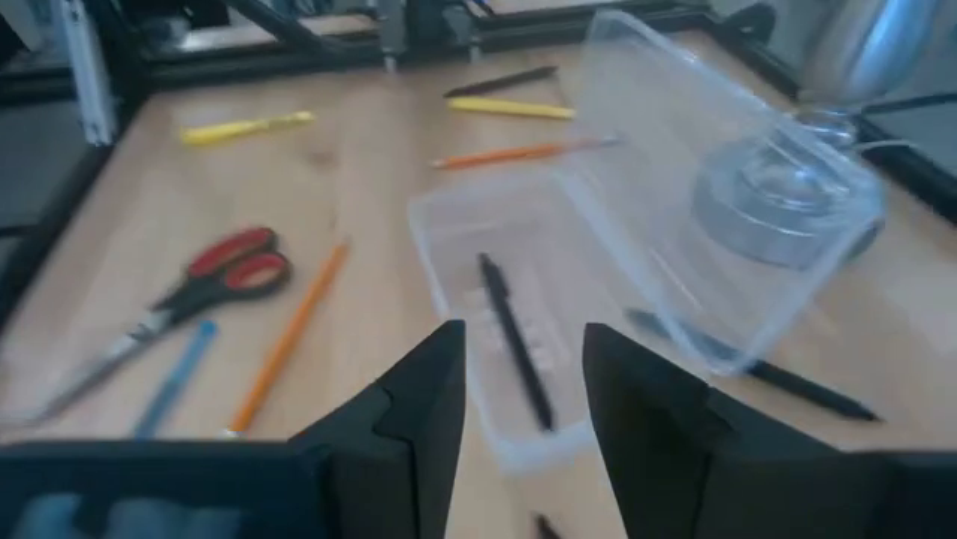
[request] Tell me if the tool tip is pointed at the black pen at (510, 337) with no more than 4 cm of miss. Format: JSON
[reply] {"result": false}
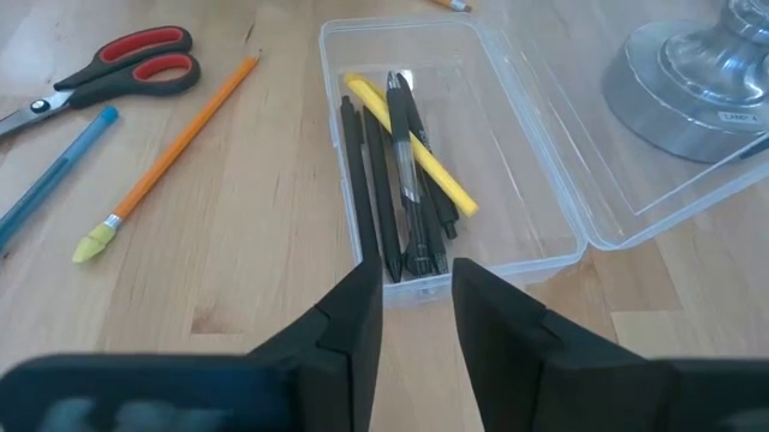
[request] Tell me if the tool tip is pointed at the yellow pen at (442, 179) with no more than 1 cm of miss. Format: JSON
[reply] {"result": false}
